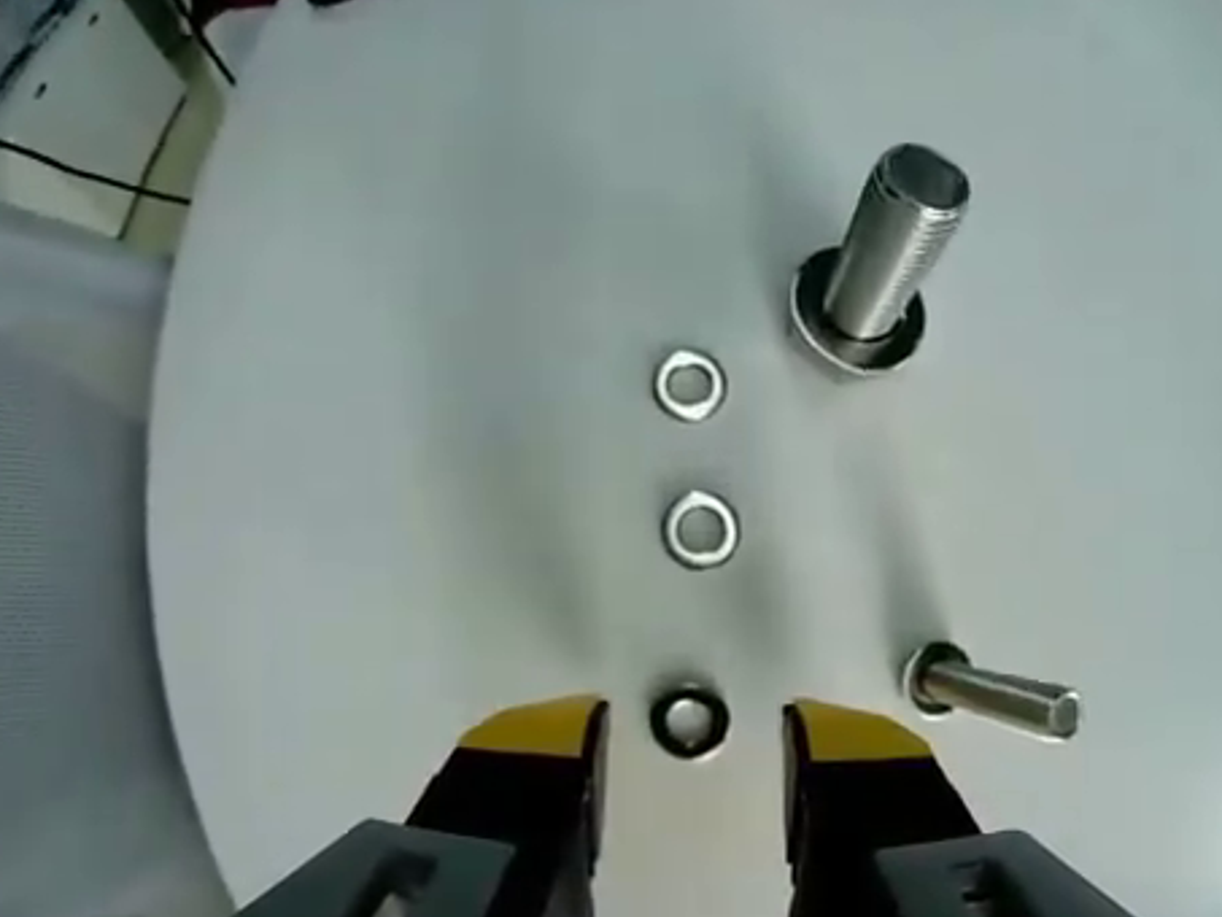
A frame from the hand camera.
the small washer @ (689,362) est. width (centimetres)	1.8
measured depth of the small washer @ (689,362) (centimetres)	14.9
